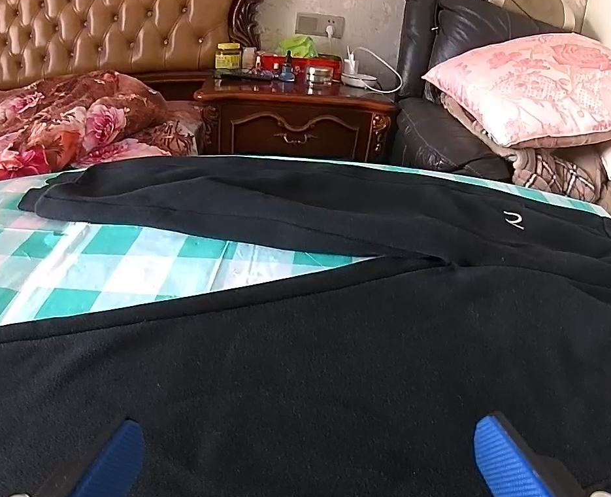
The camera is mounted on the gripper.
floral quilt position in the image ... column 6, row 131
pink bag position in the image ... Not found.
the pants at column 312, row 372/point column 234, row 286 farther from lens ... Point column 234, row 286.
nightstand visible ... Yes.
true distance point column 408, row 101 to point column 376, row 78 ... 19.4 cm.
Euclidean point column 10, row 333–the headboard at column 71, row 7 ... 147.0 cm.
